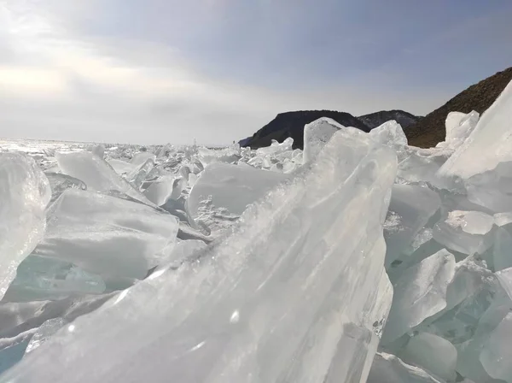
Tell me how far into the scene the white ice chunk @ column 106, row 233 sits, measured from the camera.
Answer: It's roughly 2.67 metres from the lens.
distance camera the surface at column 68, row 159
Answer: The depth is 2.91 metres.
how about the surface at column 169, row 314, is it farther than 5 metres from the camera
Reply YES or NO.
Answer: NO
need distance the white ice chunk @ column 106, row 233 to the surface at column 68, row 159
Answer: Best guess: 0.51 metres.
Find the distance between the surface at column 341, row 235 and the camera.
Answer: I'd say 2.54 metres.
